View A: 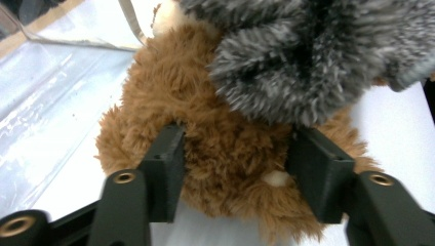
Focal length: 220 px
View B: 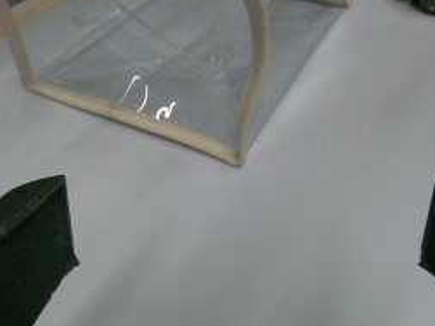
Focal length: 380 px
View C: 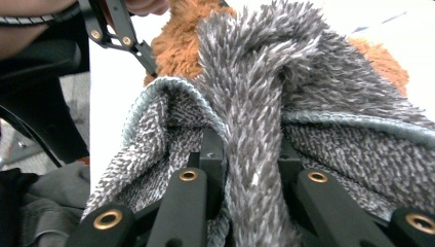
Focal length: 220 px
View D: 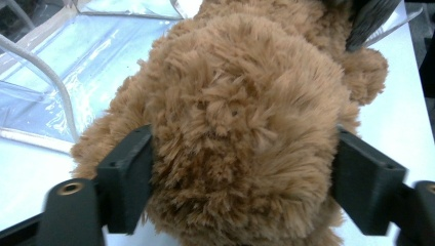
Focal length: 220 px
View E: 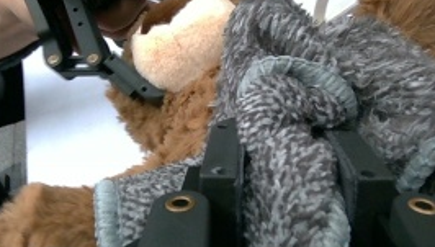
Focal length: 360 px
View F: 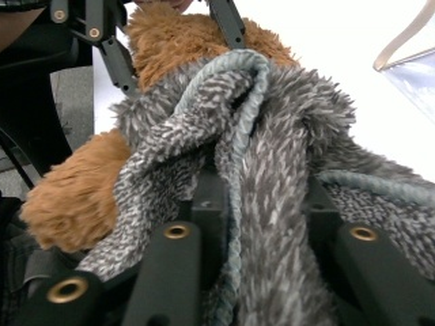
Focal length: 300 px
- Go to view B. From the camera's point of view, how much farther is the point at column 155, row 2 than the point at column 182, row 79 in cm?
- About 8.6 cm further away.
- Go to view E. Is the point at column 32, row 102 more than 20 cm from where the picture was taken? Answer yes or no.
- Yes.
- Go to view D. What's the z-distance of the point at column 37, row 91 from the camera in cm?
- About 27.8 cm from the camera.
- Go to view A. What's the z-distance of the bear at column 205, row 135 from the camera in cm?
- Looks like 9.3 cm.
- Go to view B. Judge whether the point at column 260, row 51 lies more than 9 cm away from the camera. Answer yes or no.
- Yes.
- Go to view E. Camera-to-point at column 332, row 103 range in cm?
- 9.3 cm from the camera.
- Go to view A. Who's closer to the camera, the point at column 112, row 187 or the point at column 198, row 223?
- The point at column 112, row 187 is the nearer one.
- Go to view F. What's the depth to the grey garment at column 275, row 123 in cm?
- I'd say 8.9 cm.
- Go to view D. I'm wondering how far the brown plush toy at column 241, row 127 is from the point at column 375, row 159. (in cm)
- About 4.3 cm, straight-line.
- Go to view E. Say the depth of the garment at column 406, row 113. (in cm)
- 9.3 cm.
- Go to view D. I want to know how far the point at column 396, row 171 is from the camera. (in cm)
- It's 6.5 cm away.
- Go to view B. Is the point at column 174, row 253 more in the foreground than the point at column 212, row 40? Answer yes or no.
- Yes.
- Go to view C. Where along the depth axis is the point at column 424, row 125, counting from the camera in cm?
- Around 8.6 cm.
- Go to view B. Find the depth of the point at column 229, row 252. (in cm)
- The depth is 21.5 cm.
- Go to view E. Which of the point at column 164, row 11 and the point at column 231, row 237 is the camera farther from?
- The point at column 164, row 11 is the farther one.
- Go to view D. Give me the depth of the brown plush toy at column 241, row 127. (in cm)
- I'd estimate 7.9 cm.
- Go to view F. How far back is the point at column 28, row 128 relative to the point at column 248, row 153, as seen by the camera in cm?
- That's about 34.3 cm.
